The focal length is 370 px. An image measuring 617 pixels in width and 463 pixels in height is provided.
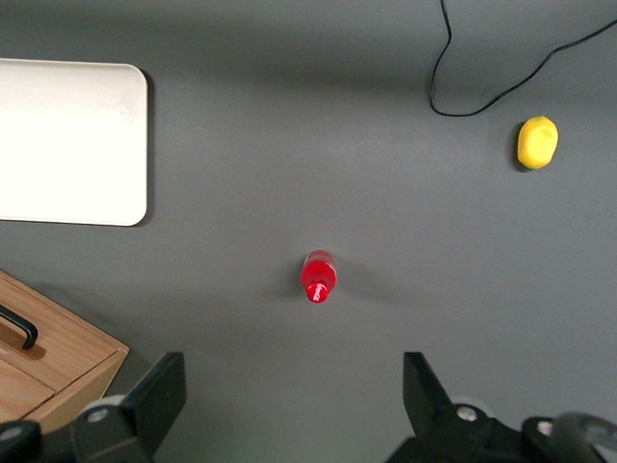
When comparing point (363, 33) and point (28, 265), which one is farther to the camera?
point (28, 265)

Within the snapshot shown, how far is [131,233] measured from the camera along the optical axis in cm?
64.6

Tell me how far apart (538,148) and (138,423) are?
656 mm

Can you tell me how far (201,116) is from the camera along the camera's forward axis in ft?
2.043

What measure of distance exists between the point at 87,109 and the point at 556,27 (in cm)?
79.1

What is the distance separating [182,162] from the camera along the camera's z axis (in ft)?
2.072

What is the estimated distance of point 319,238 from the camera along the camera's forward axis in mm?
644

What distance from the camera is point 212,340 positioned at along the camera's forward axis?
66.7 centimetres

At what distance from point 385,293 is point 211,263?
309 mm

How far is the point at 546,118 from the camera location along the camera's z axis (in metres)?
0.591

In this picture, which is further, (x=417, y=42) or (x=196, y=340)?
(x=196, y=340)

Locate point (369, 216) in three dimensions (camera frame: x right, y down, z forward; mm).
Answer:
(97, -26, 639)

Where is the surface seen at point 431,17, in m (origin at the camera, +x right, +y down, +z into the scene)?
(0.193, -0.350, 0.603)

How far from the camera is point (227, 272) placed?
653 mm

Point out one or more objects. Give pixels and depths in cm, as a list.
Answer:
- cabinet (57, 363): 54.4 cm

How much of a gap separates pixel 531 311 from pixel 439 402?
66.0 centimetres

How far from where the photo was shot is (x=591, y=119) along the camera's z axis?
0.618 metres
